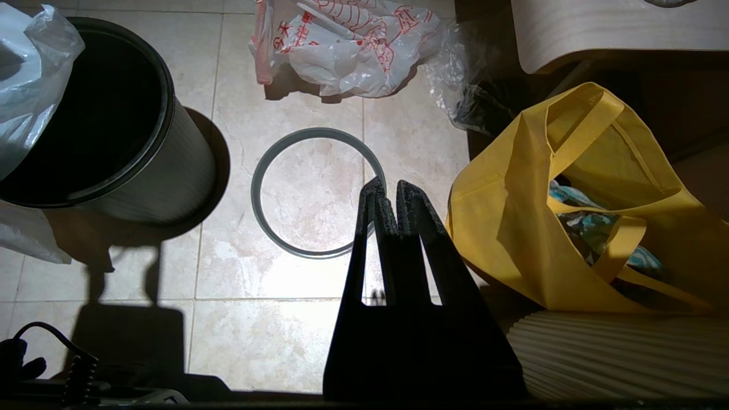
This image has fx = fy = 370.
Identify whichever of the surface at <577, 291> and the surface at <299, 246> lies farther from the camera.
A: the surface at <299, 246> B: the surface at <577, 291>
A: the surface at <299, 246>

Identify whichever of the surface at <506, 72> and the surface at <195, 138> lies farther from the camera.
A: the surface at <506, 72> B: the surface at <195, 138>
A: the surface at <506, 72>

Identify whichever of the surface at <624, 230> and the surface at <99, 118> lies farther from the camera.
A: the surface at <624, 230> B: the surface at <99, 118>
B: the surface at <99, 118>

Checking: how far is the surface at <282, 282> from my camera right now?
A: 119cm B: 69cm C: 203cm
B: 69cm

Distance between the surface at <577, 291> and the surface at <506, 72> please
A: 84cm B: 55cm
B: 55cm

